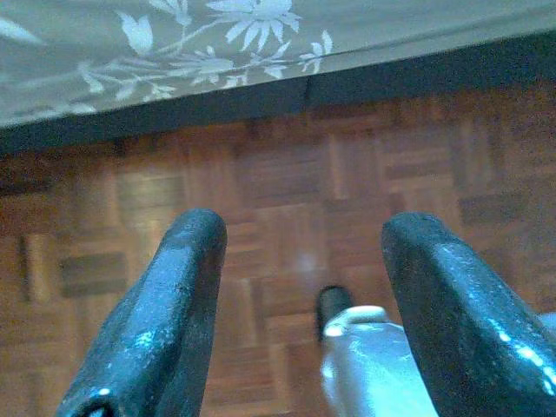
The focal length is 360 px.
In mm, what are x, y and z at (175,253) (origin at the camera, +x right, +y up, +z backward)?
(-21, -9, -72)

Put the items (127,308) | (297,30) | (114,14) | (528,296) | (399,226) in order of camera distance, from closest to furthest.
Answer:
(127,308)
(399,226)
(114,14)
(297,30)
(528,296)

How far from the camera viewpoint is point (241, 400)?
65.4 centimetres

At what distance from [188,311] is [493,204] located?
750 millimetres

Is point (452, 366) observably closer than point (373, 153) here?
Yes

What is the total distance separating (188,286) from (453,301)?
4.9 cm

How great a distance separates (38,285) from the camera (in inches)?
26.33

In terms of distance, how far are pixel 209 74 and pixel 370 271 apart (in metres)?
0.46

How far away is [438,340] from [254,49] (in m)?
0.37

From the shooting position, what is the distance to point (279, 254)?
0.67m

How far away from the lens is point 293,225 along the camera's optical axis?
2.192 ft

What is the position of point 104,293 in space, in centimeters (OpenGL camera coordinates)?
(-33.5, -16.2, -66.6)

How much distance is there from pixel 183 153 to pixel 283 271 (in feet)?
0.98

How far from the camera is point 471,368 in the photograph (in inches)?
2.41

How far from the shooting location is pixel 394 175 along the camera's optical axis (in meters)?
0.67

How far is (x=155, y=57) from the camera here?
1.178ft

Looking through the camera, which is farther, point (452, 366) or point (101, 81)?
point (101, 81)

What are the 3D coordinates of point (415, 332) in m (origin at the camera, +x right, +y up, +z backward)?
(0.034, -0.031, -0.085)

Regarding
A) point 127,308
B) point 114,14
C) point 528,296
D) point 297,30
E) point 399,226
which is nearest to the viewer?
point 127,308

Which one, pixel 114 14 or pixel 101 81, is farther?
pixel 101 81

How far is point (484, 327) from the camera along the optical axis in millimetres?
58

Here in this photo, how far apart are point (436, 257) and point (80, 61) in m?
0.39

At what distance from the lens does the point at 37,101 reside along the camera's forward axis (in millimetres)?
396
